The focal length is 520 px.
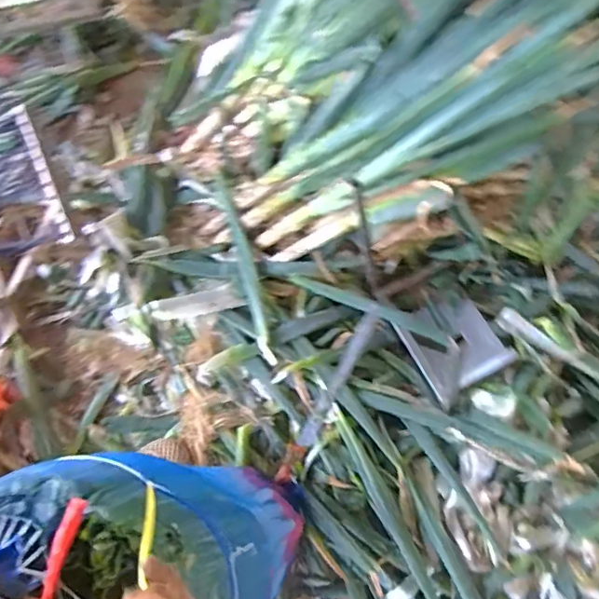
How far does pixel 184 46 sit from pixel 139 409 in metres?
0.929

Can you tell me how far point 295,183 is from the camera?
116.2 centimetres

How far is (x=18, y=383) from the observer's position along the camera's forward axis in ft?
3.794

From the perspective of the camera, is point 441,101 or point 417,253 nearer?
point 441,101

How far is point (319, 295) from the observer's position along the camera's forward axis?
3.923ft

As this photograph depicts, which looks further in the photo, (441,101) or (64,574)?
(441,101)

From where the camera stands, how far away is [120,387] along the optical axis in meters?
1.163

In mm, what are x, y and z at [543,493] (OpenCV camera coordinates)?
(496, 394, 1002)

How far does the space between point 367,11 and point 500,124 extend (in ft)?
1.099

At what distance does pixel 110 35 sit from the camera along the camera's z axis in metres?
1.449

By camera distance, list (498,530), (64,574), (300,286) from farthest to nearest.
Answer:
(300,286) > (498,530) > (64,574)

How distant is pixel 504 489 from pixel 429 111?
73.6 cm

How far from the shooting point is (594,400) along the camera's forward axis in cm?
107.7

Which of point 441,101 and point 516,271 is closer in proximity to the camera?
point 441,101

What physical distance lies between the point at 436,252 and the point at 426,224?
0.114m

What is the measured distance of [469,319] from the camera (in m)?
1.186

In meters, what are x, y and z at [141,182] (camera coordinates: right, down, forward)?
(-0.368, -0.269, 1.273)

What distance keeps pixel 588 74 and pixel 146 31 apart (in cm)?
114.2

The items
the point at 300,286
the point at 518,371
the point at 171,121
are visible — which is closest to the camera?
the point at 518,371

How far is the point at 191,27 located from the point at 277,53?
424mm

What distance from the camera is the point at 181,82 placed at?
4.573 feet

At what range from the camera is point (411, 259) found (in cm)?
122.2

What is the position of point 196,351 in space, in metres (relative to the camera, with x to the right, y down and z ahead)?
(-0.226, 0.120, 1.157)
